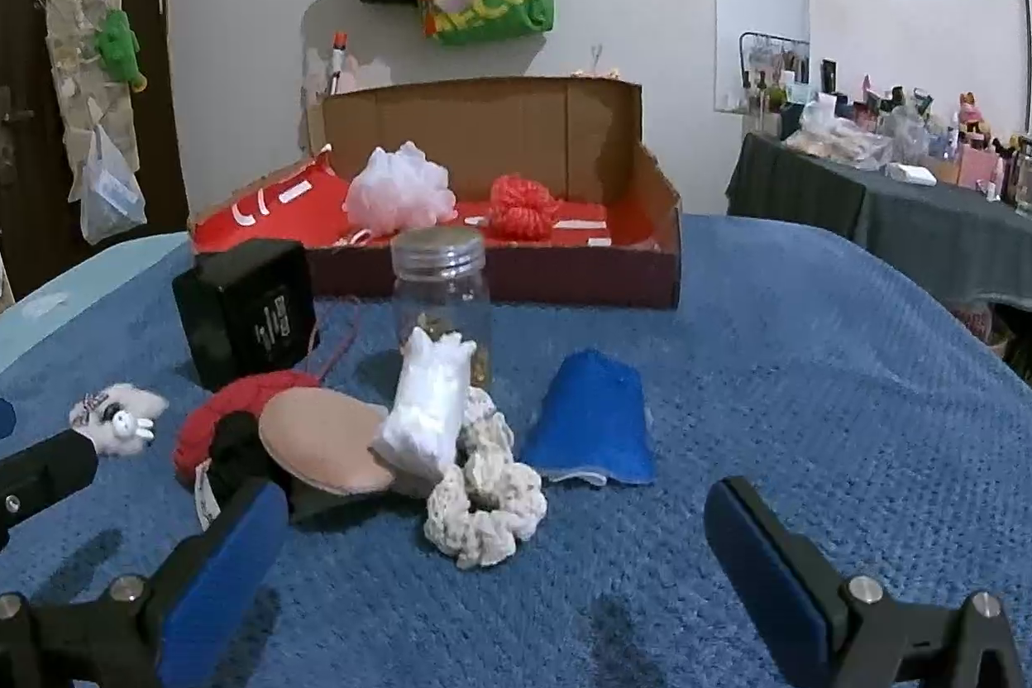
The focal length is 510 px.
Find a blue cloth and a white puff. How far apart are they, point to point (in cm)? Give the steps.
Blue cloth: pixel (593, 421), depth ≈ 20.0 cm
White puff: pixel (398, 193), depth ≈ 41.5 cm
Offset across the image ≈ 19.7 cm
Depth offset = 41.5 - 20.0 = 21.5 cm
Distance = √(offset across the image² + depth offset²) = √(19.7² + 21.5²) = 29.2 cm
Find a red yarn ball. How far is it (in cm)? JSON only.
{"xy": [197, 437], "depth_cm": 17.7}
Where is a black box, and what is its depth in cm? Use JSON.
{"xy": [246, 309], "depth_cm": 23.1}
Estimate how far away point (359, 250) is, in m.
0.313
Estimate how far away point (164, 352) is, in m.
0.285
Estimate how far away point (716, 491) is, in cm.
10.0
